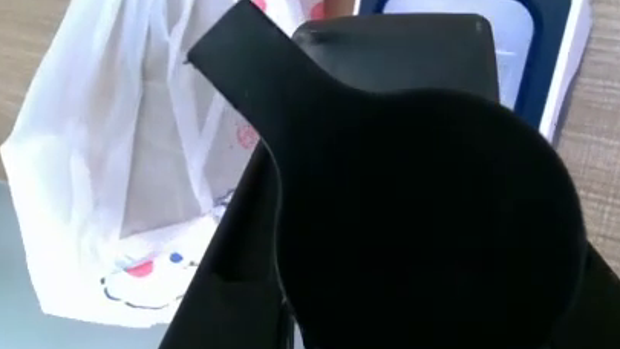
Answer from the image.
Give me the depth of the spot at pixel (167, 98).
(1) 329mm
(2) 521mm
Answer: 1
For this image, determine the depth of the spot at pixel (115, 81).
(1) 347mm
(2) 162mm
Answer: 1
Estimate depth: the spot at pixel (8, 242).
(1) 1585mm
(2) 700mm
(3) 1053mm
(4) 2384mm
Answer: 1
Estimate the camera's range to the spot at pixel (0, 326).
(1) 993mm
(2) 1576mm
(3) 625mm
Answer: 2
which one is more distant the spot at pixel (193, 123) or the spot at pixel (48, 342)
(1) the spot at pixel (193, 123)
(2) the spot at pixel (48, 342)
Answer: 2
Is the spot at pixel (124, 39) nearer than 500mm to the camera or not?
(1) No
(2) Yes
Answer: 2
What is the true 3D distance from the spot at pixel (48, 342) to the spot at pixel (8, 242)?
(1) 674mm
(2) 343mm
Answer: 2
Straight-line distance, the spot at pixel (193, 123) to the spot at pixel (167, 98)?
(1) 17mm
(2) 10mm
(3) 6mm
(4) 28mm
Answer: 4
